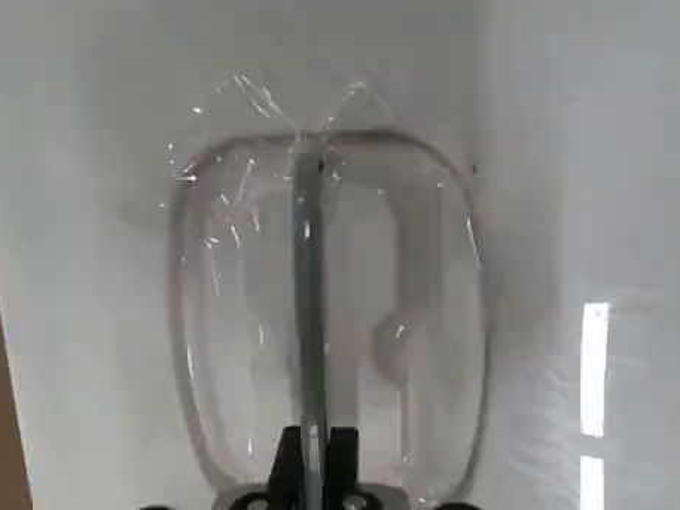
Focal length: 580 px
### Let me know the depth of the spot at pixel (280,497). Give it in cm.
11.5 cm

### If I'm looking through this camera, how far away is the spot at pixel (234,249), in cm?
20.9 cm

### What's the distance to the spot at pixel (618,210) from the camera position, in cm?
18.0 cm

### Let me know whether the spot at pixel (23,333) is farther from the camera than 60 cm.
no

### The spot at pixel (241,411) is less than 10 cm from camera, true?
no

